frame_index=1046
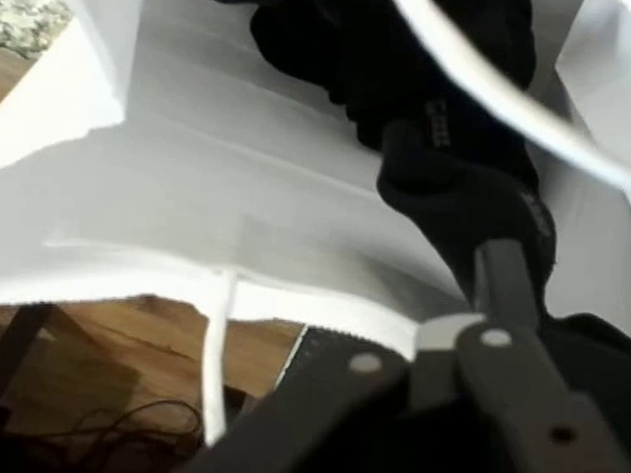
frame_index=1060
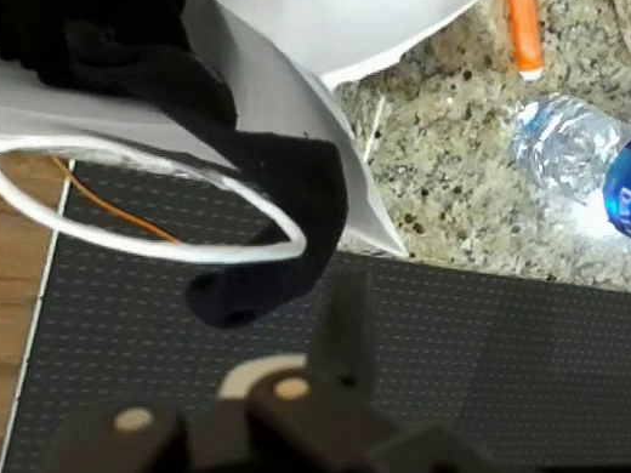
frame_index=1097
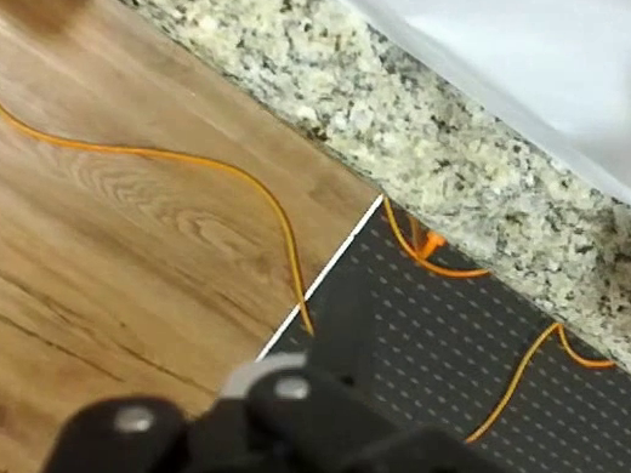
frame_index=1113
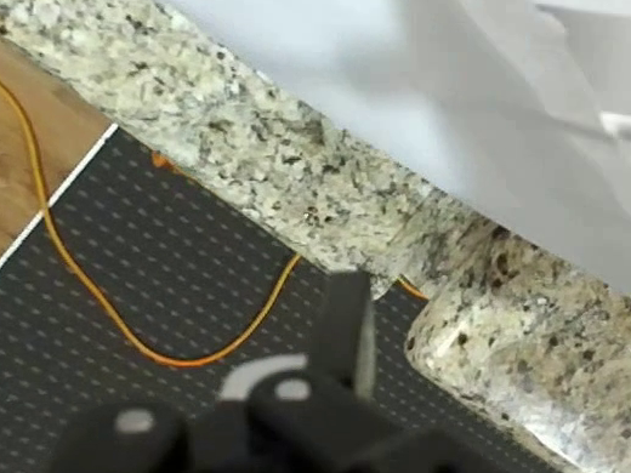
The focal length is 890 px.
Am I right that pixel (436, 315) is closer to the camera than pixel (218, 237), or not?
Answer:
Yes.
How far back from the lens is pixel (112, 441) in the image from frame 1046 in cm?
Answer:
About 170 centimeters.
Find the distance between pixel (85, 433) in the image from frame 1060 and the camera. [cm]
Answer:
About 11 centimeters.
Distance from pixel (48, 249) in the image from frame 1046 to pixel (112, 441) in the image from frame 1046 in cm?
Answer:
About 158 centimeters.
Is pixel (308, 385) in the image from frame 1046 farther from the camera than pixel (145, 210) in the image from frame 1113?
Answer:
No.
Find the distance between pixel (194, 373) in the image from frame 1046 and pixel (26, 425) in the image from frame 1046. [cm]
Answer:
About 32 centimeters.
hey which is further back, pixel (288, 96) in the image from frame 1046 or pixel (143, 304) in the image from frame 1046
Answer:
Pixel (143, 304) in the image from frame 1046.
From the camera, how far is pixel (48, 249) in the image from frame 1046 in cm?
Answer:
About 20 centimeters.
